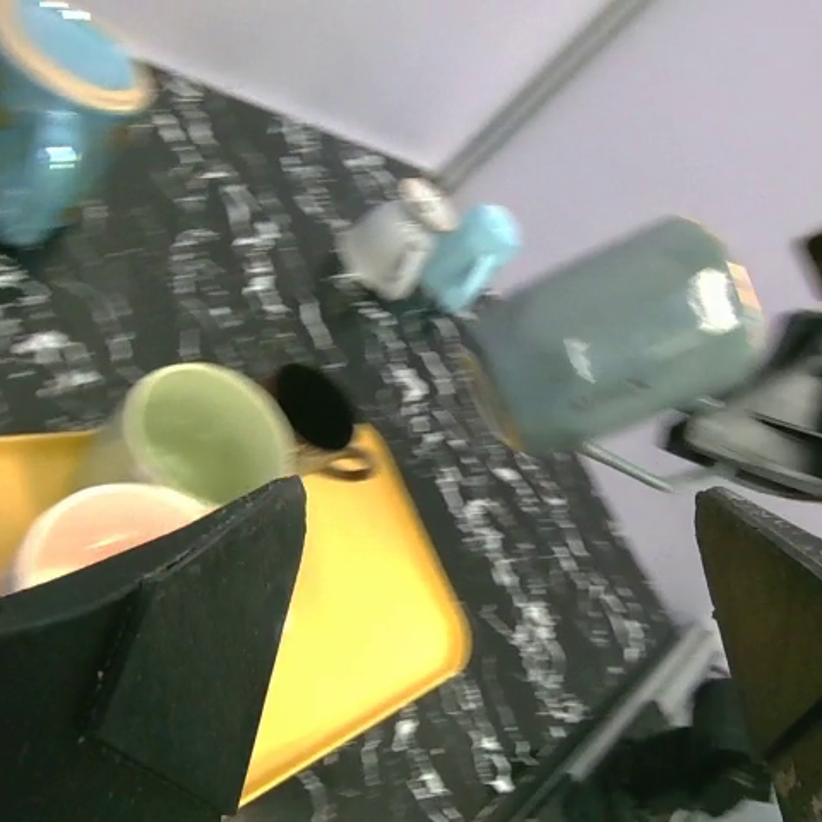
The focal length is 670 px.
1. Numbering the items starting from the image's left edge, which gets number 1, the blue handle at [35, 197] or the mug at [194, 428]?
the blue handle
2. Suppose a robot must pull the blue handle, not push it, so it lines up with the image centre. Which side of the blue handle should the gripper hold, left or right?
right
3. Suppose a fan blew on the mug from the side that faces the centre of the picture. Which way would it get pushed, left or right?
left
